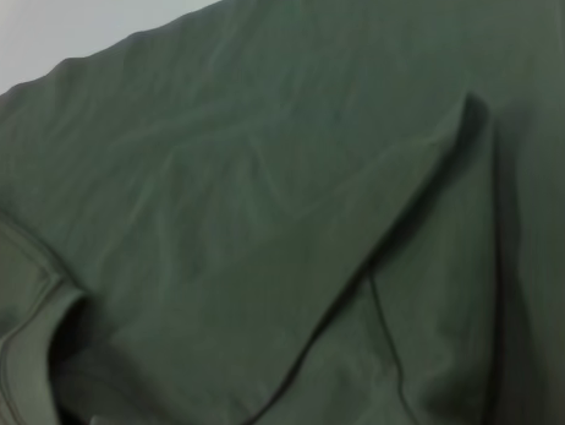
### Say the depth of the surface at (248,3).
51.6 cm

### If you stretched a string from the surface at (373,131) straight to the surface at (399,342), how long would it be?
12.1 cm

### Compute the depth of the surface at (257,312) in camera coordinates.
31.9 cm

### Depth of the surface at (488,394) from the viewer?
24.4 cm

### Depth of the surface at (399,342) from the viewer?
27.0 cm

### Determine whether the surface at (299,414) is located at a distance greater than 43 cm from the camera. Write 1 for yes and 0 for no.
0

